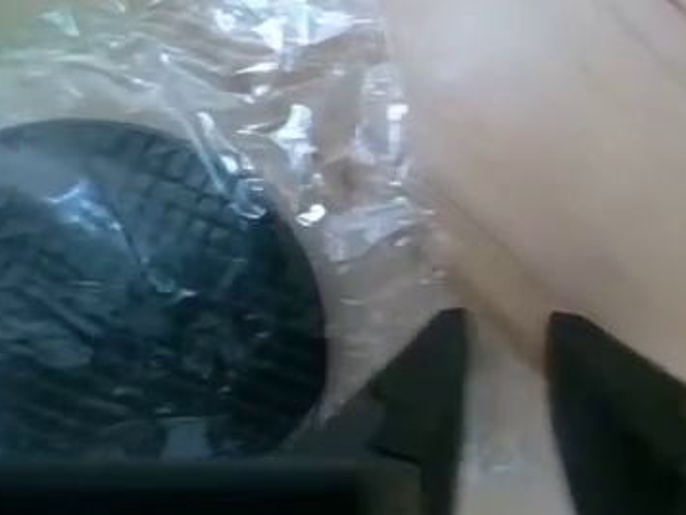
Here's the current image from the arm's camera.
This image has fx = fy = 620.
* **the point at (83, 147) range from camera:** 10.4 centimeters
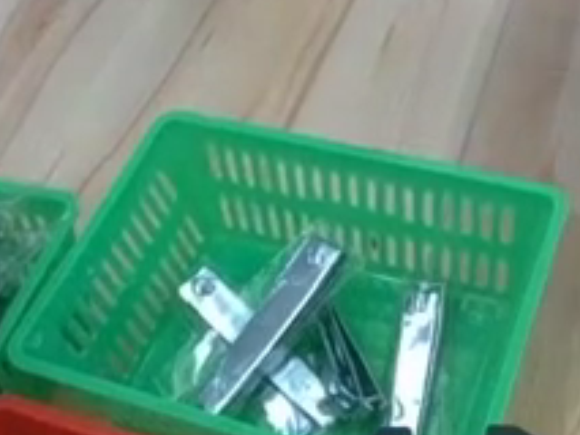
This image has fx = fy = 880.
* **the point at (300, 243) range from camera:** 32.5 centimeters
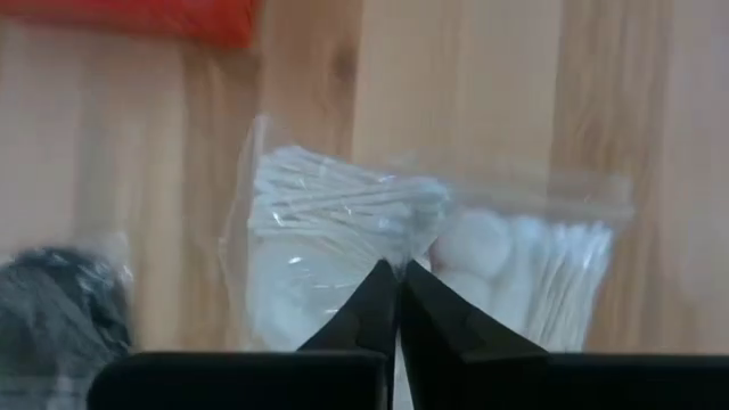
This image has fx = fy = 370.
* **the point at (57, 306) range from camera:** 16.7 centimeters
